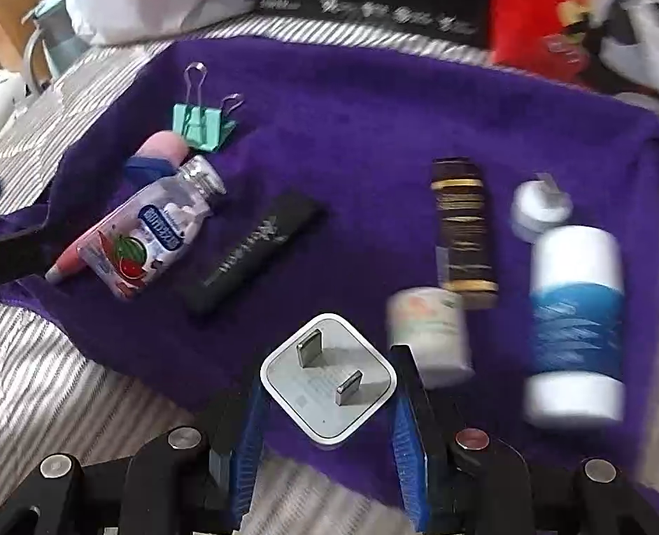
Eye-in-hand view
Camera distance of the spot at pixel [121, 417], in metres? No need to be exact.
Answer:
About 0.18 m from the camera.
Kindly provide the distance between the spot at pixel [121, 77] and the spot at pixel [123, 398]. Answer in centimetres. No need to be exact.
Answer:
Around 31 cm, point to point.
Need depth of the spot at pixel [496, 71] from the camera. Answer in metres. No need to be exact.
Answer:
I'd estimate 0.20 m.
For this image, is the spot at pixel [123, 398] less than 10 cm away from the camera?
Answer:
no
